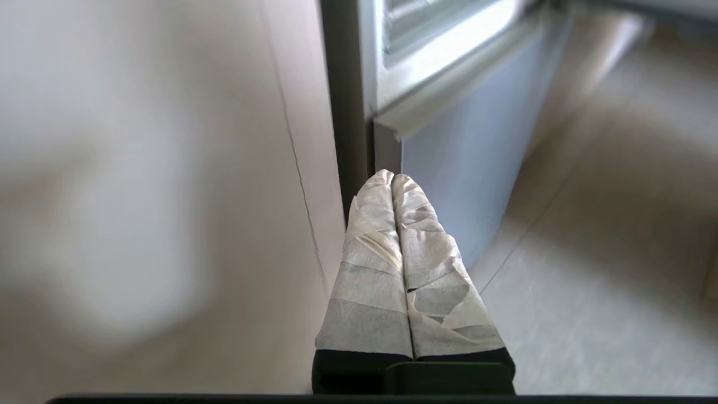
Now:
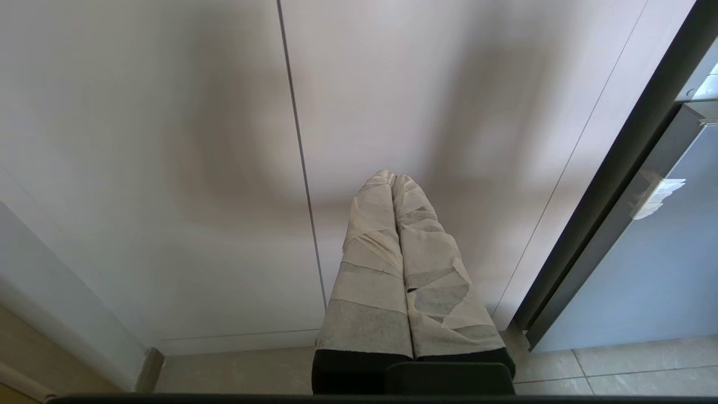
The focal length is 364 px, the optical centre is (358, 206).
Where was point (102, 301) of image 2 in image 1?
out of view
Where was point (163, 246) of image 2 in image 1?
out of view
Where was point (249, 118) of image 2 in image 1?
out of view
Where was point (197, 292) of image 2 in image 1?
out of view
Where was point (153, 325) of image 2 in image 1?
out of view
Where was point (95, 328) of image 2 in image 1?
out of view
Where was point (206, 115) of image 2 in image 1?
out of view
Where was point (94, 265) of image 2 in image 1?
out of view
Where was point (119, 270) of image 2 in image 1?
out of view
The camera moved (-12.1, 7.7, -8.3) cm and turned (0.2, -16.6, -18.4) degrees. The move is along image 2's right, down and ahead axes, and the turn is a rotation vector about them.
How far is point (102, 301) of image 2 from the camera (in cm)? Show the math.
Same point in image 1: out of view, so can't triangulate
Depth by eye ≈ 74.1 cm
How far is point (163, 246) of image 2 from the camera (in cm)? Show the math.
Same point in image 1: out of view, so can't triangulate
Depth by eye ≈ 64.8 cm
